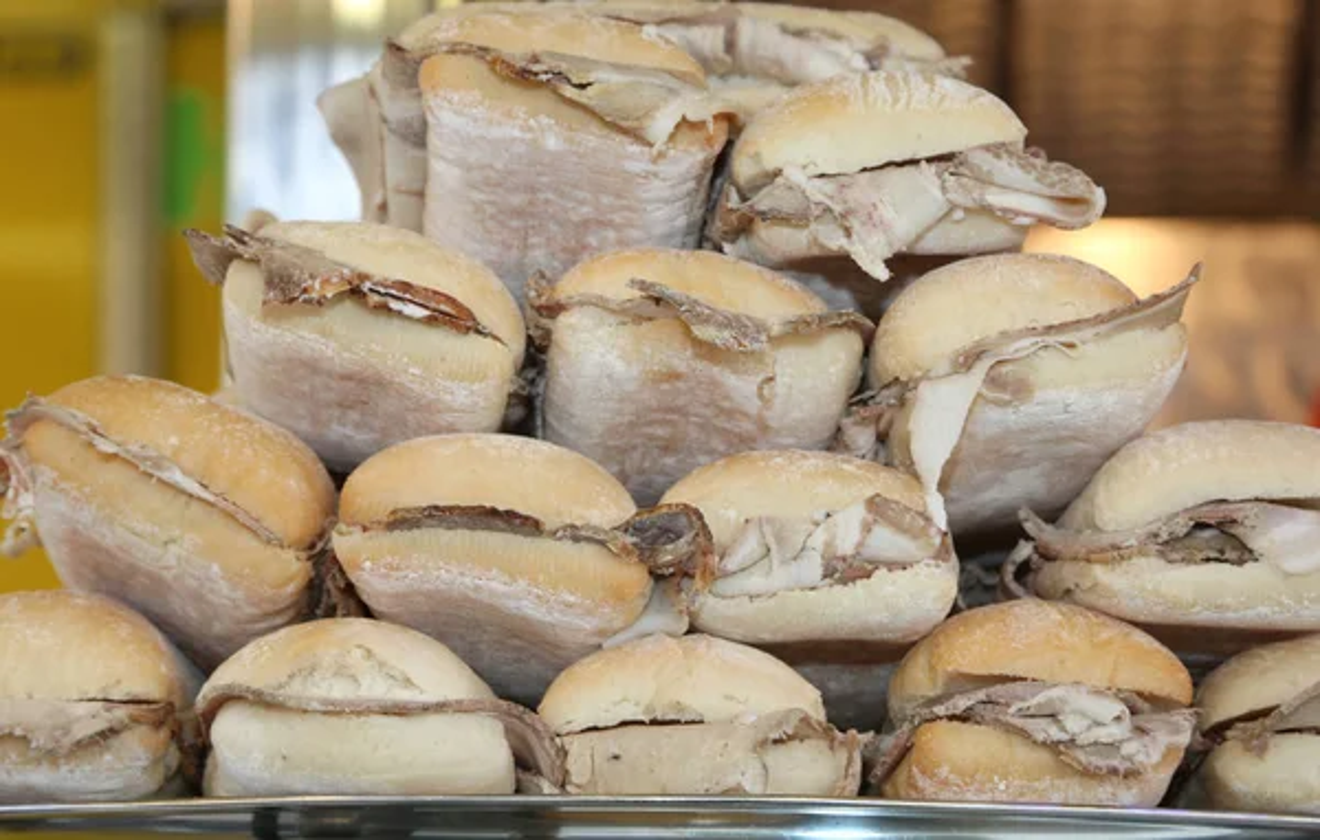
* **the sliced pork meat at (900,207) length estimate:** 13.0 cm
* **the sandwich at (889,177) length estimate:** 12.5 cm
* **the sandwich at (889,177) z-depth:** 80.3 cm
